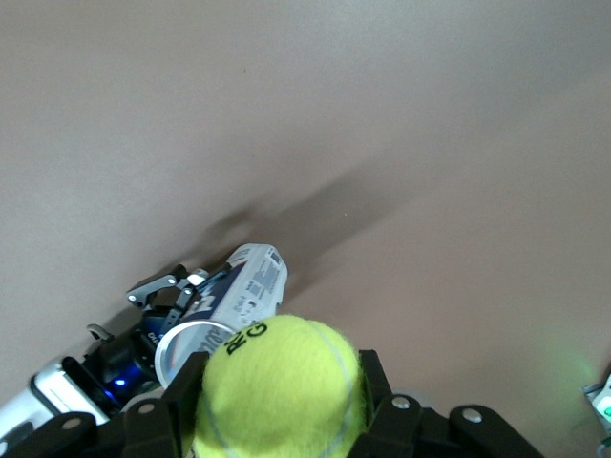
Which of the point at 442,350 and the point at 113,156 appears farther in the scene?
the point at 442,350

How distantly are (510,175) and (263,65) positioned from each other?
313mm

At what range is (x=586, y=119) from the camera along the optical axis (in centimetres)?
41.5

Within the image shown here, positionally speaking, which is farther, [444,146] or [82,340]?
[82,340]

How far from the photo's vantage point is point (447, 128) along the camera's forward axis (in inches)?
16.49

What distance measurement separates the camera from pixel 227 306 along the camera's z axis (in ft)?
0.983

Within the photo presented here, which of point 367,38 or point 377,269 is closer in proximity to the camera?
point 367,38

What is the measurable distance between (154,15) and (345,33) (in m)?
0.196

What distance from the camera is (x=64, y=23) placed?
376 millimetres

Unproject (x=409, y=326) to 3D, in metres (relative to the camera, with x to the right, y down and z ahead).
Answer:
(0.144, 0.137, 0.525)

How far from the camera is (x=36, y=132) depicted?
41.7cm

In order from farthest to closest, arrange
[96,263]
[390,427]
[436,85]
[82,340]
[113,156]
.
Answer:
[82,340], [96,263], [113,156], [436,85], [390,427]

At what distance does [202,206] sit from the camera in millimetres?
453

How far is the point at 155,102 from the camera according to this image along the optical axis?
0.406 meters

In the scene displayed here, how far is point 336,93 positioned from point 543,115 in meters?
0.236

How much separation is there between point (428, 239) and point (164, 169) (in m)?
0.335

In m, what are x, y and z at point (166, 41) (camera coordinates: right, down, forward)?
(-0.148, -0.198, 0.383)

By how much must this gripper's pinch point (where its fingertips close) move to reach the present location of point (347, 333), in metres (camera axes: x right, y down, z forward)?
(0.067, 0.088, 0.364)

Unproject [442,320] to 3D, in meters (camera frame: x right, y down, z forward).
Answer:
(0.191, 0.127, 0.521)

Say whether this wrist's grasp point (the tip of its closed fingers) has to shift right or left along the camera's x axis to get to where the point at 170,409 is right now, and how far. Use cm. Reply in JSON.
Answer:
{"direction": "left", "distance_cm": 3.2}

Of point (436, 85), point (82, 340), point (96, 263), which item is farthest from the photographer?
point (82, 340)

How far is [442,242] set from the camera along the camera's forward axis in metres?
0.474

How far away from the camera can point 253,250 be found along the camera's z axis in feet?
1.424

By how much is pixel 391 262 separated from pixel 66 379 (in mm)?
379

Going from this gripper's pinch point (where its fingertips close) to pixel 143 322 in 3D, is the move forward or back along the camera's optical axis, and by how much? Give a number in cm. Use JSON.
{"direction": "forward", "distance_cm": 23.0}

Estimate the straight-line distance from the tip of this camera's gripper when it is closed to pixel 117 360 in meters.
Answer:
0.284

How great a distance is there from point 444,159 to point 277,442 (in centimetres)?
39.2
